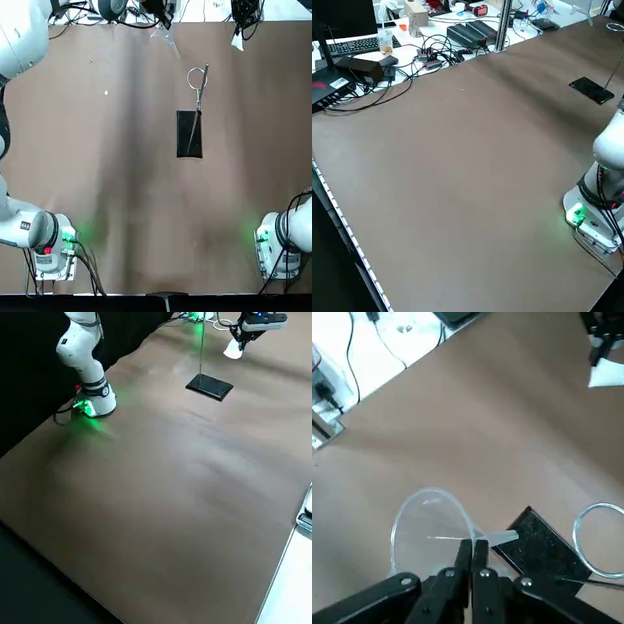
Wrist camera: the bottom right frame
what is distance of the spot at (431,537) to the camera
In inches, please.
9.1 inches

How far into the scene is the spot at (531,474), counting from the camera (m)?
0.629 metres

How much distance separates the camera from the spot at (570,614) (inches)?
3.2 inches

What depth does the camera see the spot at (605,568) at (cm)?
55.7 centimetres

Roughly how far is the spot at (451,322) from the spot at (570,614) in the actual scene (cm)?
84.6 centimetres

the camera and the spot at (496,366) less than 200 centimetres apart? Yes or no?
yes

